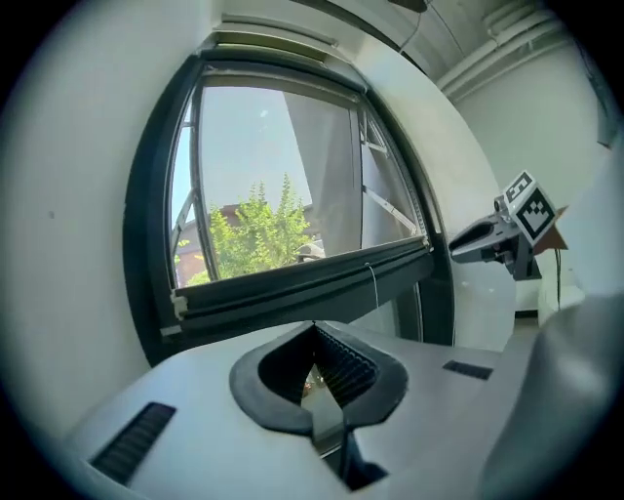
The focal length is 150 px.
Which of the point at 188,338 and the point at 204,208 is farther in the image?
the point at 204,208

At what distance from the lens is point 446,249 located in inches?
16.32

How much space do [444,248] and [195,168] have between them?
85.2 centimetres

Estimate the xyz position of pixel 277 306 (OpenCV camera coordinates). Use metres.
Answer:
(-0.053, 0.084, 0.207)

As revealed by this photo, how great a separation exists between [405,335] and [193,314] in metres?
0.77

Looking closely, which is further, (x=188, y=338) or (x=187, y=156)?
(x=187, y=156)

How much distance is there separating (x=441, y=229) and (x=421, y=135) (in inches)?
14.47

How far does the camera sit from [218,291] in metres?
0.18

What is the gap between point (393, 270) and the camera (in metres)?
0.33

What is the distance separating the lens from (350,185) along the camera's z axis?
67.2cm

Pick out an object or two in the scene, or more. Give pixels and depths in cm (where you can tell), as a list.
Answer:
- bar [293, 284]: 22.6 cm
- cord [374, 284]

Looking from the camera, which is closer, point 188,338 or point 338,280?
point 188,338

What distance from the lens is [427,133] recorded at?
14.92 inches

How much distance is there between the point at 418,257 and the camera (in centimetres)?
39.5

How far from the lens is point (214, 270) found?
1.470 feet

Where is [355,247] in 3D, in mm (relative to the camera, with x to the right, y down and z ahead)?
(204, -9, 704)

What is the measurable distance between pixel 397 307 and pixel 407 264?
0.34 meters

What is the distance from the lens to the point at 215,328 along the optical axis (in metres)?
0.17
